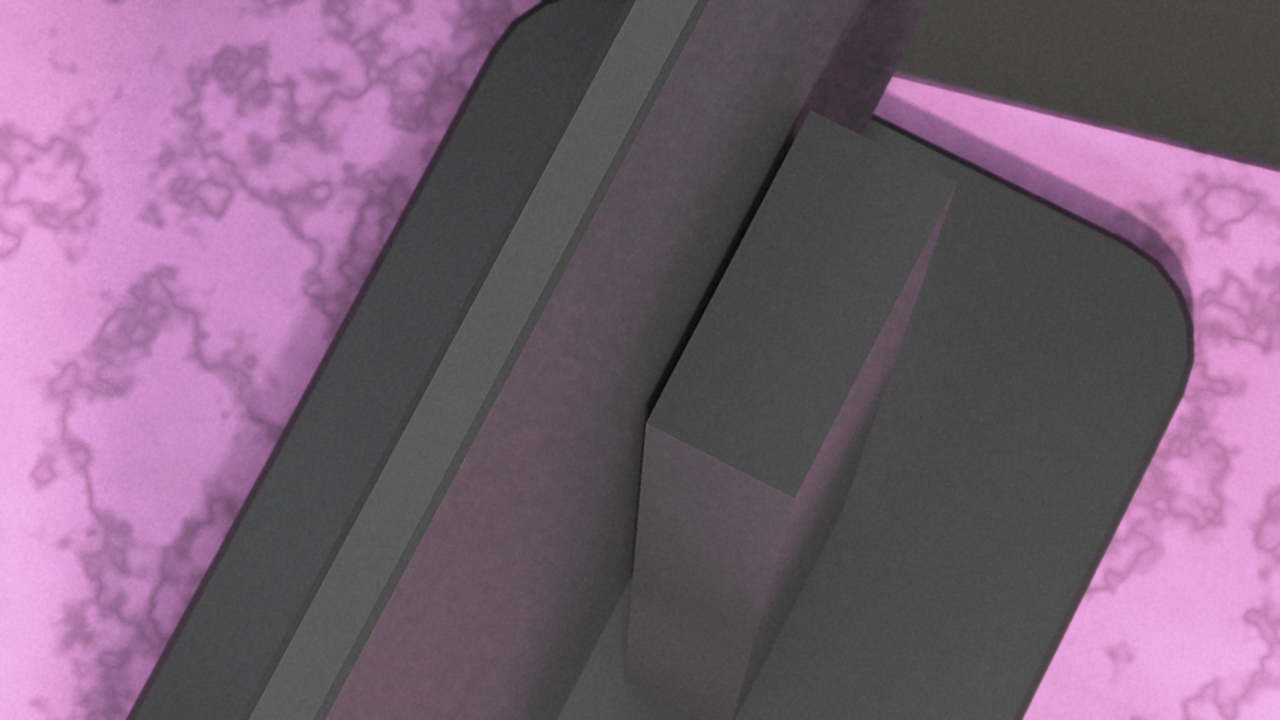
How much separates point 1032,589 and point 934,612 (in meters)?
0.022

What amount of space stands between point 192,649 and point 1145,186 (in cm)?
23.3

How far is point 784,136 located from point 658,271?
0.091 meters

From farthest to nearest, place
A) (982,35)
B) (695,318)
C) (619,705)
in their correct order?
1. (982,35)
2. (619,705)
3. (695,318)

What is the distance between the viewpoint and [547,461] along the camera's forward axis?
1.742 feet

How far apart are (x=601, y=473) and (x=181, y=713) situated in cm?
29.4

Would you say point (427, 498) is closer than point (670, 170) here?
Yes

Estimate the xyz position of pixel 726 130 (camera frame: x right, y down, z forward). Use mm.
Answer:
(11, -30, 546)

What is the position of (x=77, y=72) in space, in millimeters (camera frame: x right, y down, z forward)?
(-125, -64, 929)

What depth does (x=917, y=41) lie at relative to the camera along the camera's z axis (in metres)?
1.477

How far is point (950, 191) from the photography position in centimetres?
63.6

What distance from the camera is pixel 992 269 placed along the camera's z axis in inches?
35.91

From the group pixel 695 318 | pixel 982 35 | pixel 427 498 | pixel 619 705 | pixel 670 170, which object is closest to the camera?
pixel 427 498

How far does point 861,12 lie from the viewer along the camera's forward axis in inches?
26.04

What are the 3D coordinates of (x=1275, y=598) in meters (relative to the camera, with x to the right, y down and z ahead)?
(0.138, 0.052, 0.907)

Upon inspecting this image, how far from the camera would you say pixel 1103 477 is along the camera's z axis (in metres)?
0.902

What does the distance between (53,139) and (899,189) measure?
0.336m

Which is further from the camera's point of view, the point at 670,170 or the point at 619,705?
the point at 619,705

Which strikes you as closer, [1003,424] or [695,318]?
[695,318]

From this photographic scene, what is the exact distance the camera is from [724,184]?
1.902 feet

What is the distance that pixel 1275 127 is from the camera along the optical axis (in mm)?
1469

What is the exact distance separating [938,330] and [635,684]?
4.03 inches

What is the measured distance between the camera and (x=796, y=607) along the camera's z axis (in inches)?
35.24
